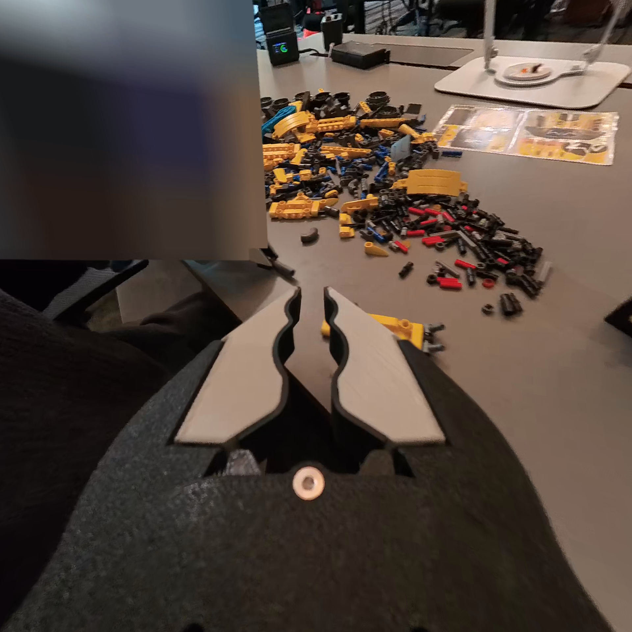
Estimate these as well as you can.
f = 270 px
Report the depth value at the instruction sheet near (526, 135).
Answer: It's about 13 inches away.
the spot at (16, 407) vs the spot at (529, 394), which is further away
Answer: The spot at (529, 394) is farther.
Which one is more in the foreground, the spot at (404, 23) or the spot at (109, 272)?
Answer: It looks like the spot at (109, 272) is nearer.
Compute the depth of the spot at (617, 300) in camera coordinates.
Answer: Roughly 7 inches.
